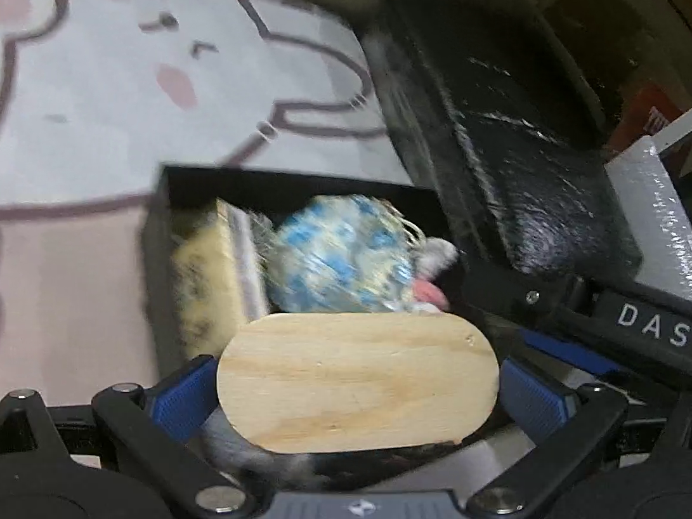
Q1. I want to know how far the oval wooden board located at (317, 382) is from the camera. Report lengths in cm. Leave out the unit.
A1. 12.8

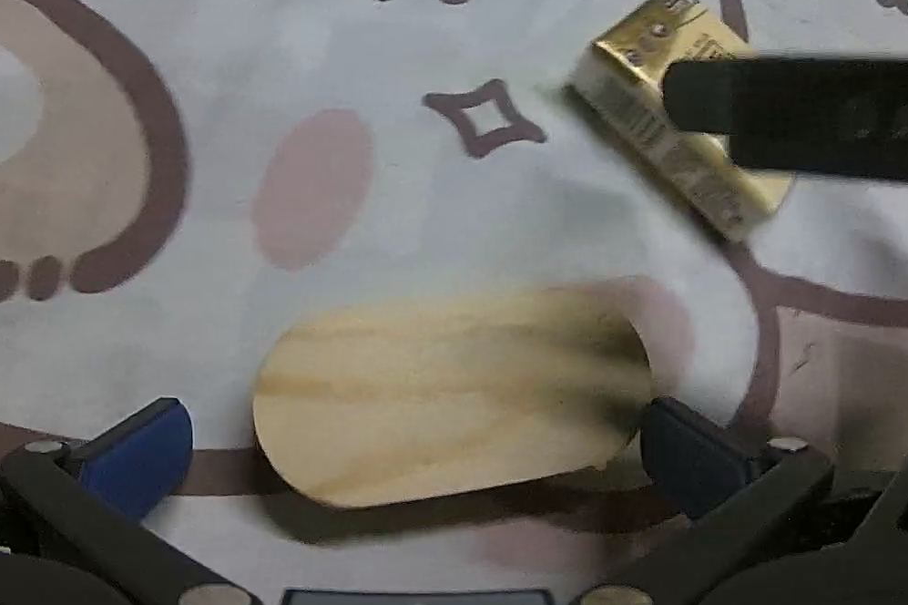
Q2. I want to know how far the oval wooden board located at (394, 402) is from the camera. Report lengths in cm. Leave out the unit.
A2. 13.3

